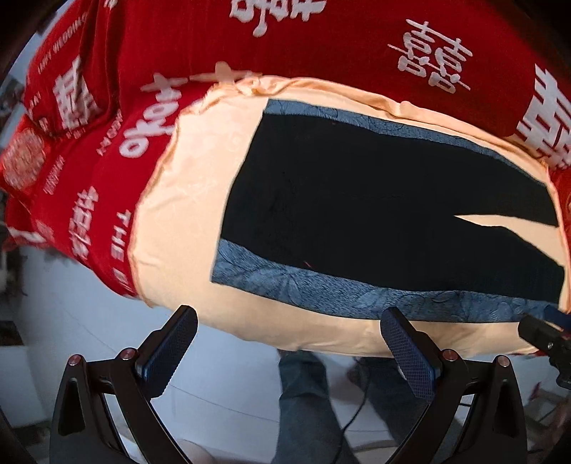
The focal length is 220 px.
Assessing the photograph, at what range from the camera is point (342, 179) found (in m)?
0.319

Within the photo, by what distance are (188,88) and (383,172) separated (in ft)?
1.704

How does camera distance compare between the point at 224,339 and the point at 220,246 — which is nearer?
the point at 220,246

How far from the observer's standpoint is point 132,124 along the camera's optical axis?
452 millimetres

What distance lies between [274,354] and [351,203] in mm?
735

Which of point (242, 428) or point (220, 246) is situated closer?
point (220, 246)

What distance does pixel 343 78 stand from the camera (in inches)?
14.39

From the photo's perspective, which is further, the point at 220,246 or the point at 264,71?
the point at 264,71

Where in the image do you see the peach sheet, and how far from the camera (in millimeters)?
(186, 200), 345 millimeters

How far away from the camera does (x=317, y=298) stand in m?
0.287

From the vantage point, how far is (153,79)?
0.389m

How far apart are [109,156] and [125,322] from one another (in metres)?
0.884

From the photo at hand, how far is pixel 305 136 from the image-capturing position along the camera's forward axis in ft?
1.131

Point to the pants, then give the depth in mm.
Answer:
(375, 214), 299 mm

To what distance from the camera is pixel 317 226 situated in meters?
0.300

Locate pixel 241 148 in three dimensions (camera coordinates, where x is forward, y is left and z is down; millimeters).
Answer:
(362, 83, -169)

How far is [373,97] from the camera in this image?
37.3cm

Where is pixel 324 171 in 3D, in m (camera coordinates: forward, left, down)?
(0.323, -0.056, -0.110)

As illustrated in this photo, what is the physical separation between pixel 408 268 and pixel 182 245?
34.6cm
